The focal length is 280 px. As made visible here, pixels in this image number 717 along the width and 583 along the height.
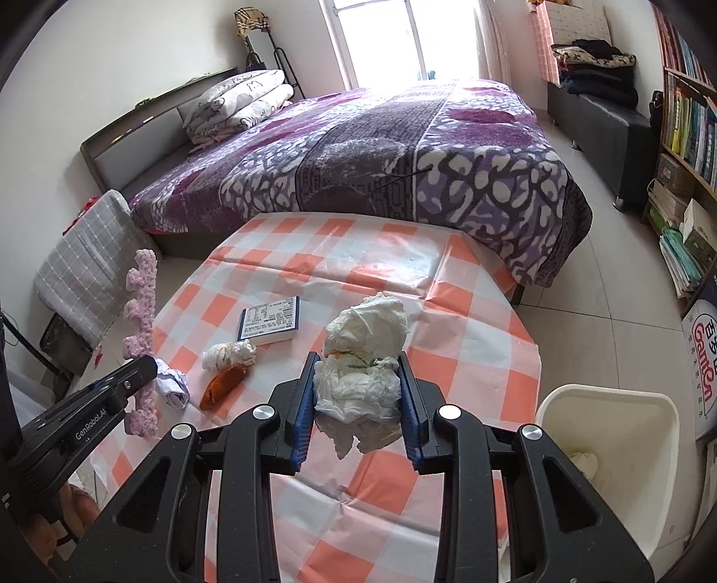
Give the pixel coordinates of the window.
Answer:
(395, 40)

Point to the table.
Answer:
[471, 314]

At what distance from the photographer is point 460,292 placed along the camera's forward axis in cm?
34.1

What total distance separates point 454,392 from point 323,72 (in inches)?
112.30

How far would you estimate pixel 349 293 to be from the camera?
0.367 meters

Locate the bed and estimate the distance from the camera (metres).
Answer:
[403,157], 0.457 metres

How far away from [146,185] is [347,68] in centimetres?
200.7

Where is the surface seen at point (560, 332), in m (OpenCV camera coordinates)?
(0.469, 0.090, 0.513)

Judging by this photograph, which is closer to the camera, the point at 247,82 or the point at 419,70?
the point at 247,82

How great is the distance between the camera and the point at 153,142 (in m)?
1.260

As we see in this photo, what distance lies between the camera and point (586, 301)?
0.538m

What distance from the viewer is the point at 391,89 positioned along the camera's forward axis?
118.3cm

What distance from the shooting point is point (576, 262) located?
0.626 metres

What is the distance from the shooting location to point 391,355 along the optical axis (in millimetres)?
102

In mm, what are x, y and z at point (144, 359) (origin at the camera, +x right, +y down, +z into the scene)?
(-157, 49, 154)

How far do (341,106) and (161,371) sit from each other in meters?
1.214

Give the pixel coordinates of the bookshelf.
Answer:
[685,112]

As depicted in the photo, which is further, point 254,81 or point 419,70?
point 419,70

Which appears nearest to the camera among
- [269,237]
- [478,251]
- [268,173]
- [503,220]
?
[503,220]

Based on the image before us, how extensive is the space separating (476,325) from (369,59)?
105.88 inches

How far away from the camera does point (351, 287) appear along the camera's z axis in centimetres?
37.3
